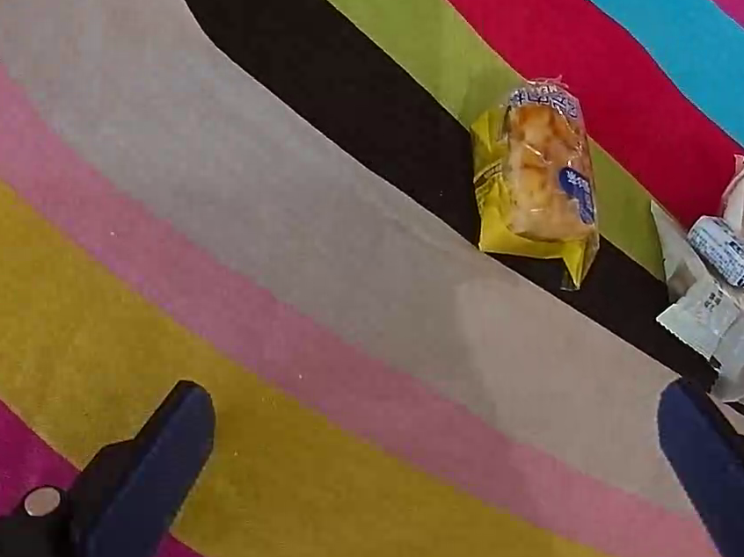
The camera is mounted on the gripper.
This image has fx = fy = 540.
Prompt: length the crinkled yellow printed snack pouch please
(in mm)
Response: 62 millimeters end to end.

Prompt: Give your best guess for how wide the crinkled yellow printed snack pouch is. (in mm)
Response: About 40 millimeters across.

